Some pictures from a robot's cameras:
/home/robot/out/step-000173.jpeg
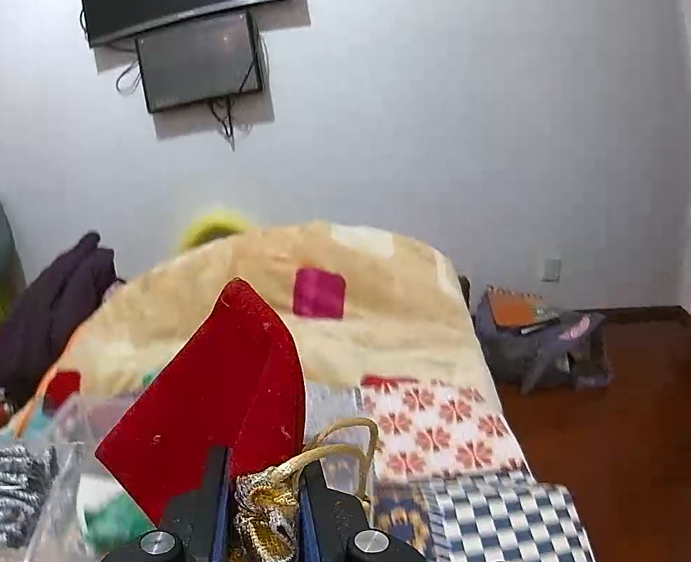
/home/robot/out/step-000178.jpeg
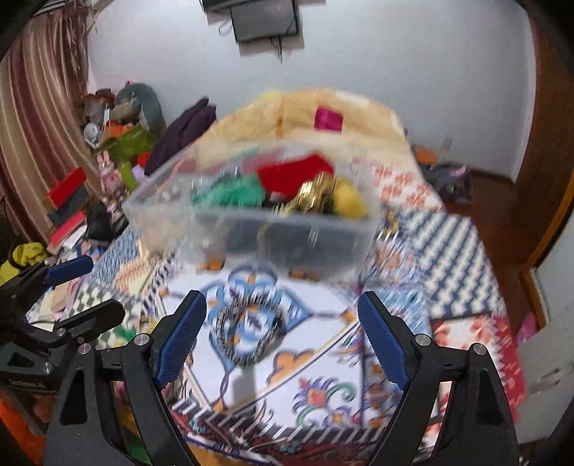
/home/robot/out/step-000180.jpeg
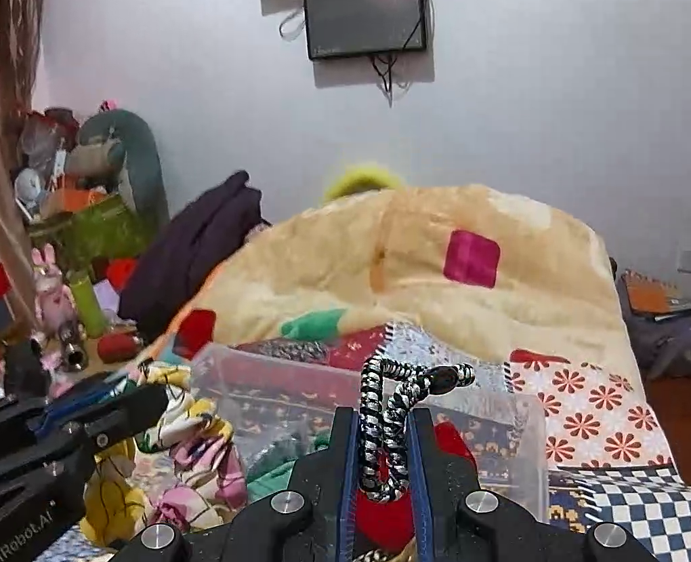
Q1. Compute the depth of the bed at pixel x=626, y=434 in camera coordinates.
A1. 34 centimeters

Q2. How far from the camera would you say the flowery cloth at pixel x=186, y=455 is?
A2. 14 centimeters

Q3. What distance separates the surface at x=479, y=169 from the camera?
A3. 137 centimeters

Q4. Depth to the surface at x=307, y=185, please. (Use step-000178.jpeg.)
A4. 18 centimeters

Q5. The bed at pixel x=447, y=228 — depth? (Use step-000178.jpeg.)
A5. 24 centimeters

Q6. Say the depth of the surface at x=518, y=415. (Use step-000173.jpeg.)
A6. 122 centimeters

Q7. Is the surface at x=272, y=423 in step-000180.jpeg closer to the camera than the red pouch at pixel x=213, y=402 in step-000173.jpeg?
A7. no

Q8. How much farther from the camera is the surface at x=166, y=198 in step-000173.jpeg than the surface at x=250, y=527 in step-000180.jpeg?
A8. 140 centimeters

